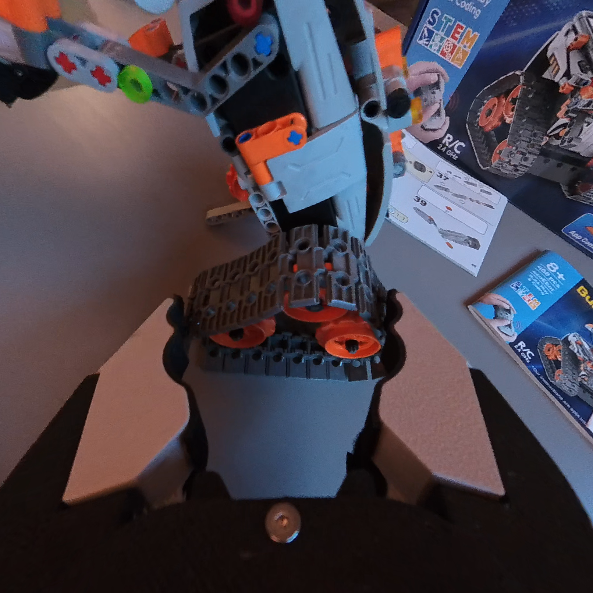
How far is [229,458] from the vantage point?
143mm

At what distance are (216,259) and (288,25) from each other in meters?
0.141

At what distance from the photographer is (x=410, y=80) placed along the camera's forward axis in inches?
12.12

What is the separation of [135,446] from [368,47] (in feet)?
0.393

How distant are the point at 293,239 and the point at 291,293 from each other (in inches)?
0.98

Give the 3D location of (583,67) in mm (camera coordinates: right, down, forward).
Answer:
(204, -161, 231)

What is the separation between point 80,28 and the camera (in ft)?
0.267

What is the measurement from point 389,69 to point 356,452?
0.552ft

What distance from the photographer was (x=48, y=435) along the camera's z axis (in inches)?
2.55

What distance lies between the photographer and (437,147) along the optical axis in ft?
1.072

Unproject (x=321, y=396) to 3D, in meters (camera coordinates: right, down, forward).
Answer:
(0.014, 0.060, 0.170)

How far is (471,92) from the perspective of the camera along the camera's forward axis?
281 millimetres

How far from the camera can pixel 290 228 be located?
131 millimetres

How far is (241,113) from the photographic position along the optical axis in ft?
0.311

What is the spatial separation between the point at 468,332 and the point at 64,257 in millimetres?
274

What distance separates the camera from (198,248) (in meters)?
0.203

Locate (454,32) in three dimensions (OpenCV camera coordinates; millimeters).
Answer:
(130, -216, 266)

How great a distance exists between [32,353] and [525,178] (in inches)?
15.88
